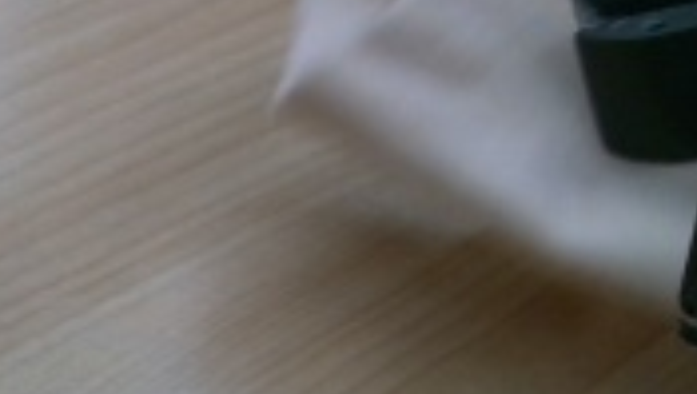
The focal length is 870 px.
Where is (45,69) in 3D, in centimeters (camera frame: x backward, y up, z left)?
(-20.3, 3.1, 7.4)

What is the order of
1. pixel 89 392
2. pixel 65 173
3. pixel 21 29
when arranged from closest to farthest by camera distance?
pixel 89 392, pixel 65 173, pixel 21 29

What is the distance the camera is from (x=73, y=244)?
0.562 ft

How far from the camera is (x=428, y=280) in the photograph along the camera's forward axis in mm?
188

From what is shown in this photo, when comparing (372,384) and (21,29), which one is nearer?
(372,384)

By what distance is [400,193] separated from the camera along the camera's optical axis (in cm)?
20.3

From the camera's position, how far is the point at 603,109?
0.433 feet

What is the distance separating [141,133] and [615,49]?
4.29 inches

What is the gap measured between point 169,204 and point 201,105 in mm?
33

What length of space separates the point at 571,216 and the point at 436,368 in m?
0.041

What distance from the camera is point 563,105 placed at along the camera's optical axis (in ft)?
0.520

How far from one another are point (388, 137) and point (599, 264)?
39mm

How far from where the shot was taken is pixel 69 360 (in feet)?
0.508

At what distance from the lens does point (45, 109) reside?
19.4 cm

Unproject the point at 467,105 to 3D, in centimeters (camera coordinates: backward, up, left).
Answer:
(-15.8, 1.6, -2.0)

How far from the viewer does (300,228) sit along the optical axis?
0.189 m

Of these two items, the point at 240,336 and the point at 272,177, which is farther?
the point at 272,177

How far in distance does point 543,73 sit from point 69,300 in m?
0.096

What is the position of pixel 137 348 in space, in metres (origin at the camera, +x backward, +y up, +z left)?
(-0.160, -0.028, 0.040)

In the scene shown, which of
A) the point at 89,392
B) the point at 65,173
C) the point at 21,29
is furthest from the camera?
the point at 21,29

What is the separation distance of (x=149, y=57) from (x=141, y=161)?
3.6cm

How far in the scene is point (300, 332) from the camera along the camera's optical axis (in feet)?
0.564

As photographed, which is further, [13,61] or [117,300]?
[13,61]
